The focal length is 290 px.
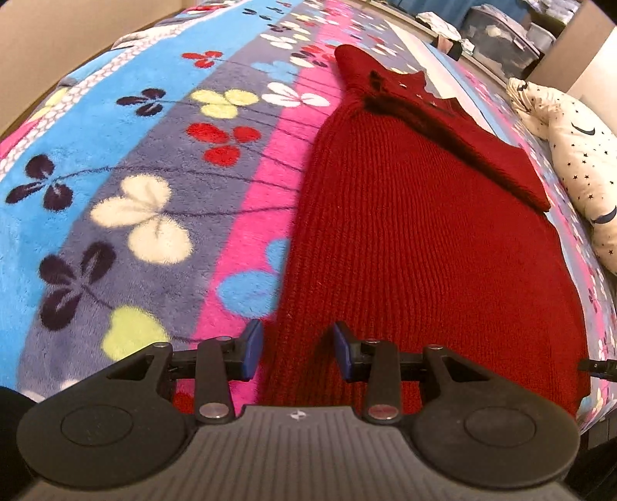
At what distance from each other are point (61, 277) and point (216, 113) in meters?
0.20

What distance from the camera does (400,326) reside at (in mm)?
180

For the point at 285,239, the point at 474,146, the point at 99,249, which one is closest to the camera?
the point at 99,249

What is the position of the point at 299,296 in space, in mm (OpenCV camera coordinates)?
(0, 23, 172)

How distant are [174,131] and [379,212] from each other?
187 millimetres

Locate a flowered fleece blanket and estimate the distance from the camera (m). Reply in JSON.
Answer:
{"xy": [146, 162], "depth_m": 0.185}

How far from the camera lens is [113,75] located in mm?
224

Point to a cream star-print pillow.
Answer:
[570,153]

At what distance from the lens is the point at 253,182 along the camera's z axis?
211 millimetres

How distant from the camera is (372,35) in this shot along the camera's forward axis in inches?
27.12

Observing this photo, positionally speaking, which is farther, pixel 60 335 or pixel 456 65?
pixel 456 65

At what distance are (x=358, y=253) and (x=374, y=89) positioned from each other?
25.8 cm

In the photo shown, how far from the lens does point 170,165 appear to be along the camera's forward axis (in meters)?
0.19

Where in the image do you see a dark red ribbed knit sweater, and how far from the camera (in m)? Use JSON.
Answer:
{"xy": [417, 239], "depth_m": 0.234}

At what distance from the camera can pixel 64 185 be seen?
0.15 m

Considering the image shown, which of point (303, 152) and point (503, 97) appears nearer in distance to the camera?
point (303, 152)

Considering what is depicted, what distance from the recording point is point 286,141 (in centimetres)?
24.9

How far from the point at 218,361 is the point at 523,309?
12.73 inches

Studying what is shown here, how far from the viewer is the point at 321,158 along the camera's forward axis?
9.26 inches

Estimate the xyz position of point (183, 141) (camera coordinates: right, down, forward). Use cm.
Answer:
(-9.6, -9.5, 20.7)
